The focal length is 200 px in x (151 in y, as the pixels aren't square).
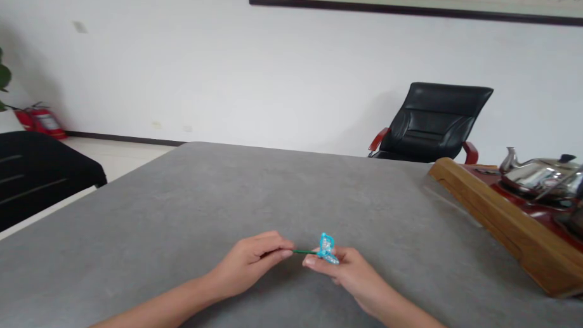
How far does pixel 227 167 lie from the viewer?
0.66 meters

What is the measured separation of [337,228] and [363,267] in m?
0.15

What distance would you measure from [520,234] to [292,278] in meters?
0.45

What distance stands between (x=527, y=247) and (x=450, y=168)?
1.014ft

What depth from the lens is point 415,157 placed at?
1.46m

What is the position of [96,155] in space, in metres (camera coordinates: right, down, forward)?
(-2.265, -0.127, 2.446)

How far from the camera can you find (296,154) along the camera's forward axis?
80.7 centimetres

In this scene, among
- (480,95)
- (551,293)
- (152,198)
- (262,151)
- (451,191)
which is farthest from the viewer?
(480,95)

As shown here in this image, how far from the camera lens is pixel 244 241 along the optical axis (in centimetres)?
28.5

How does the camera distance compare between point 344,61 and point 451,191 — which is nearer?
point 451,191

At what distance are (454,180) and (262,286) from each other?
1.957 feet

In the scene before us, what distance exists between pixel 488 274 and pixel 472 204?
0.21 metres

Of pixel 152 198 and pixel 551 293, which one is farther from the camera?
pixel 152 198

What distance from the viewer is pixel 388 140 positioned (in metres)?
1.57

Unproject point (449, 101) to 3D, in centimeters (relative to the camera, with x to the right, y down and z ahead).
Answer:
(114.3, -59.4, 134.5)

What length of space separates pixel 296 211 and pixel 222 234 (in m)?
0.16

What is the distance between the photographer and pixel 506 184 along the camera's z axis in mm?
502

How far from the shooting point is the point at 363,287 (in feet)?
0.79

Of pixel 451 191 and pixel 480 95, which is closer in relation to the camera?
pixel 451 191

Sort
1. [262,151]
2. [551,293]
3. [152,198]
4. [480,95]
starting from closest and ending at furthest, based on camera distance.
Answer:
[551,293] < [152,198] < [262,151] < [480,95]

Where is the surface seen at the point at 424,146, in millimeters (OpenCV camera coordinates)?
(1031, -173, 1451)

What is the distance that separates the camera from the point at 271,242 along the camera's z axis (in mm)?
276

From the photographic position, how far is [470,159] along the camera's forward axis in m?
1.12
